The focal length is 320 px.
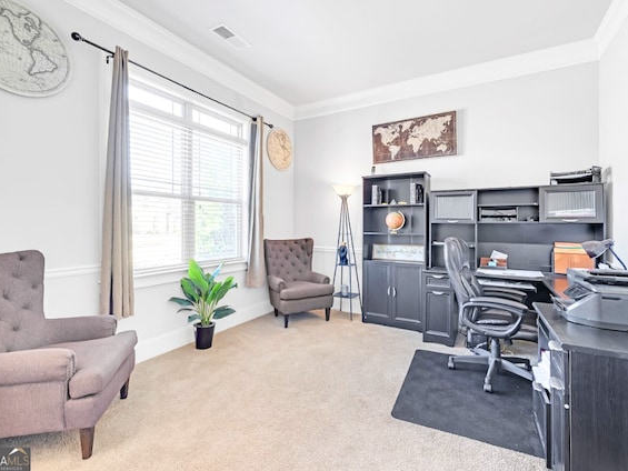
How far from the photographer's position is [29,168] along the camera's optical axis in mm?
2261

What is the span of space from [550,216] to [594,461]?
8.03ft

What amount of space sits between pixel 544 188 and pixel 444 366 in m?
1.96

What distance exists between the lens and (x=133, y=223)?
293cm

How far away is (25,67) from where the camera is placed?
2.22m

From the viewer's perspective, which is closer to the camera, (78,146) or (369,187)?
(78,146)

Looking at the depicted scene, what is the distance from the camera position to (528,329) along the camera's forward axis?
239 centimetres

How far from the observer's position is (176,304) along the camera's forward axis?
10.6 feet

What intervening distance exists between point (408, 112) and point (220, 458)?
13.2 feet

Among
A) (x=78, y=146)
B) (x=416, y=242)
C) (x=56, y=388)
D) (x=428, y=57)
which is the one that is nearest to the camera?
(x=56, y=388)

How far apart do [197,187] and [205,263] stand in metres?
0.85

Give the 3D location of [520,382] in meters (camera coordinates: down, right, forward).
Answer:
(1.13, 1.59, 2.47)

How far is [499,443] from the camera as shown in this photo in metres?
1.78

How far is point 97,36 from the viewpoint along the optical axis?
2.61m

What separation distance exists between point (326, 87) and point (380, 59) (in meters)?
0.91

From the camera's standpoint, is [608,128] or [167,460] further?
[608,128]

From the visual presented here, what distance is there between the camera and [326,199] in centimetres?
471

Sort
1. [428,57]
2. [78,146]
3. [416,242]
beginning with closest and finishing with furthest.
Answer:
1. [78,146]
2. [428,57]
3. [416,242]

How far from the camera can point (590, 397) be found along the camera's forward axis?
48.4 inches

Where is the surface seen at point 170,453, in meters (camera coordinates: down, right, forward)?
(1.15, -0.75, 1.70)

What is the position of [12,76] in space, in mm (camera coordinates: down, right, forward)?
(-1068, -2016, 2168)

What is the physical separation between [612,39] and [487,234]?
78.8 inches

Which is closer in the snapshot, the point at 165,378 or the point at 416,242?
the point at 165,378
